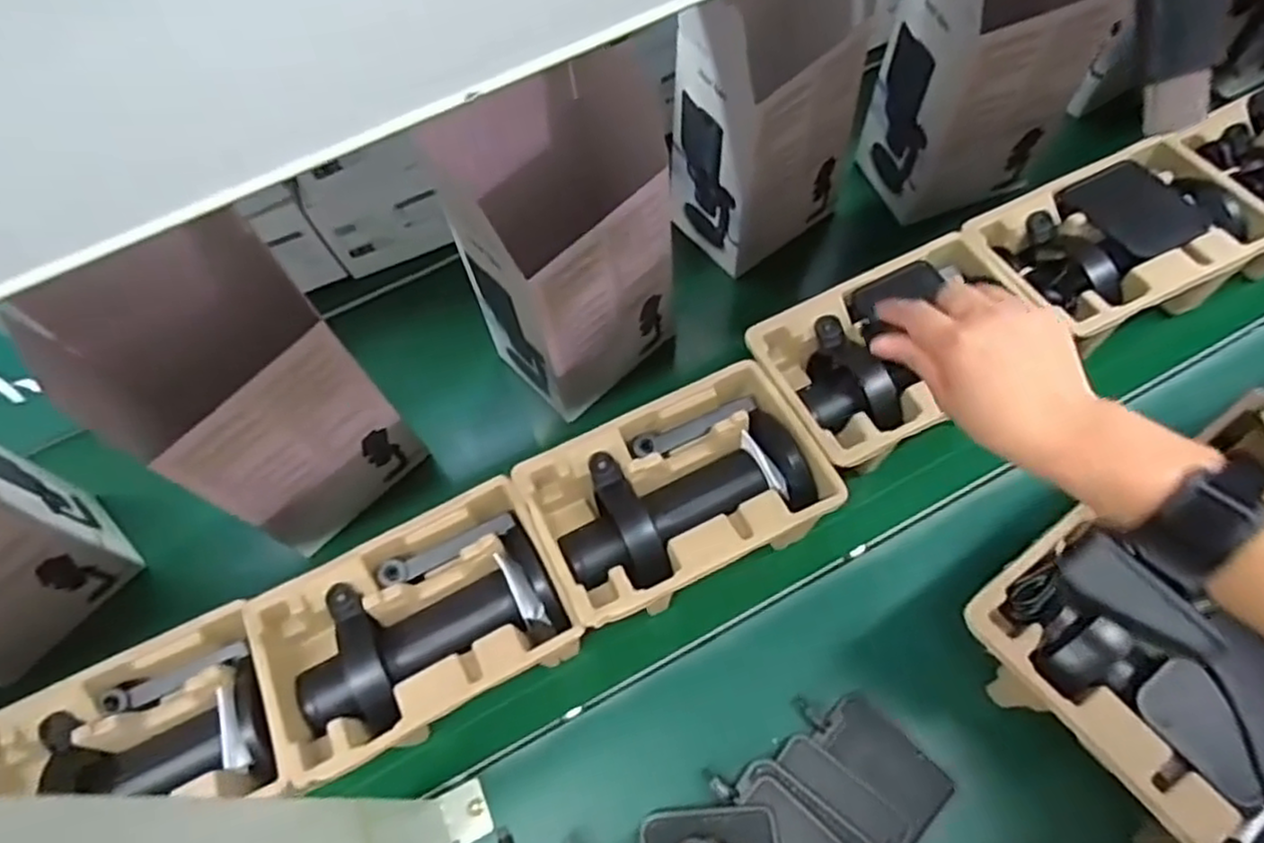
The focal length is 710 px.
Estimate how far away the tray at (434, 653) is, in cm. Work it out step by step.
Edges: (260, 791), (583, 629)
True size ≈ 27.5 cm
Size in the image = √((583 - 260)² + (791 - 629)²) = 361 px
Depth = focal length · true size / size in the image = 710 · 27.5 / 361 = 54.1 cm
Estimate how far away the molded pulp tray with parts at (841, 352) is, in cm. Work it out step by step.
Edges: (795, 414), (1006, 273)
True size ≈ 22.2 cm
Size in the image = √((1006 - 795)² + (414 - 273)²) = 254 px
Depth = focal length · true size / size in the image = 710 · 22.2 / 254 = 62.1 cm
